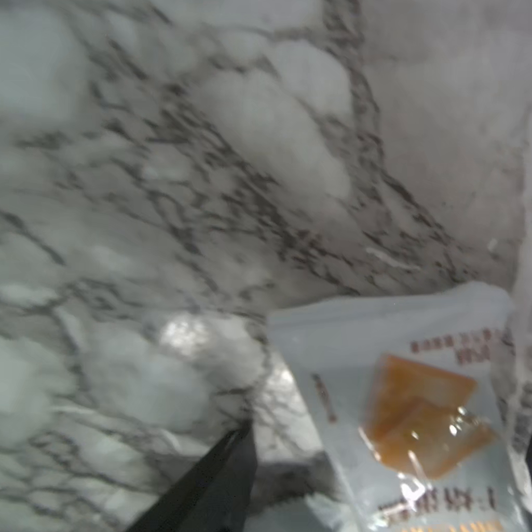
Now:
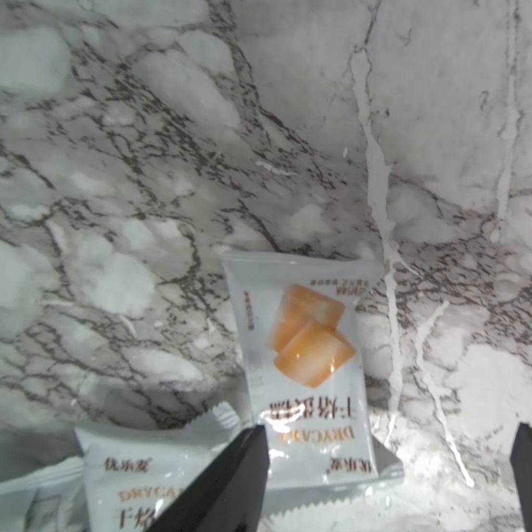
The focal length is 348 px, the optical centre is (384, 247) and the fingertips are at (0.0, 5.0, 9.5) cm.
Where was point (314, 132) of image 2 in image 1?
[454, 213]
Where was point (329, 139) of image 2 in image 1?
[473, 225]
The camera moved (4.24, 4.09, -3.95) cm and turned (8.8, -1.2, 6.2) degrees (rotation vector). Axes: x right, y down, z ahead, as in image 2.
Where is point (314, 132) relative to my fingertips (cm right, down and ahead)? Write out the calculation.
In image 1: (454, 213)
Lens distortion: small
With the camera's turn undone = (454, 213) rotated by (-8.8, 1.2, -6.2) degrees = (460, 259)
Disparity in x = 460 - 314 = 146 px
Pixels from centre = 460 - 384 = 76 px
Depth = (focal length * move right - pixels from centre * move ahead) / disparity = (348 * 4.24 - 76 * (-3.95)) / 146 = (1475.52 - (-300.2)) / 146 = 1775.72 / 146 = 12.2 cm
Right of the camera: about -2.5 cm
Down from the camera: about -3.8 cm
From the fingertips = (right, down, depth) - fingertips = (-2.5, -3.8, 12.2) - (0.0, 5.0, 9.5) = (-2.5, -8.8, 2.7) cm
Between the fingers? no
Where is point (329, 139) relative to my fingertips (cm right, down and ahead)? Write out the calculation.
In image 1: (473, 225)
Lens distortion: small
With the camera's turn undone = (473, 225) rotated by (-8.8, 1.2, -6.2) degrees = (481, 269)
Disparity in x = 481 - 329 = 152 px
Pixels from centre = 481 - 384 = 97 px
Depth = (focal length * move right - pixels from centre * move ahead) / disparity = (348 * 4.24 - 97 * (-3.95)) / 152 = (1475.52 - (-383.15)) / 152 = 1858.67 / 152 = 12.2 cm
Right of the camera: about -1.9 cm
Down from the camera: about -3.5 cm
From the fingertips = (right, down, depth) - fingertips = (-1.9, -3.5, 12.2) - (0.0, 5.0, 9.5) = (-1.9, -8.5, 2.7) cm
Between the fingers? no
